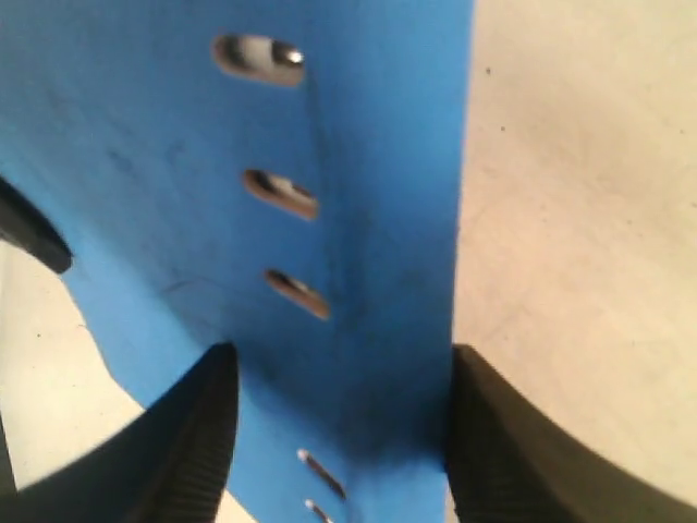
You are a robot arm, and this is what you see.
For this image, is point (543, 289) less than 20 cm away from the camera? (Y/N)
Y

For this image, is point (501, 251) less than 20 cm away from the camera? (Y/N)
Y

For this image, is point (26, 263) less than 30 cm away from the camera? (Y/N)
N

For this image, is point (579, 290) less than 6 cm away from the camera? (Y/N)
N

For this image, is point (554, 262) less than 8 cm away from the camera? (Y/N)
N

